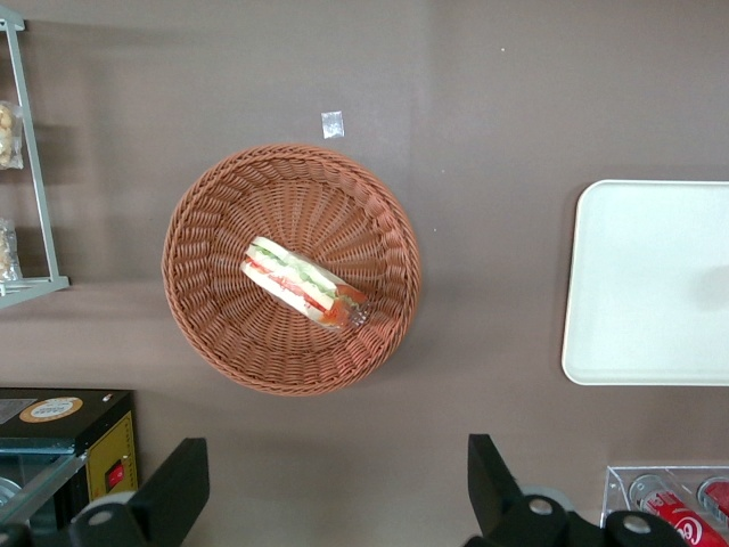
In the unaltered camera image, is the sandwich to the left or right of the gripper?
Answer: Left.
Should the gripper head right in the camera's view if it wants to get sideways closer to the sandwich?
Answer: No.
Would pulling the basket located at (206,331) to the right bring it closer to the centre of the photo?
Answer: Yes.
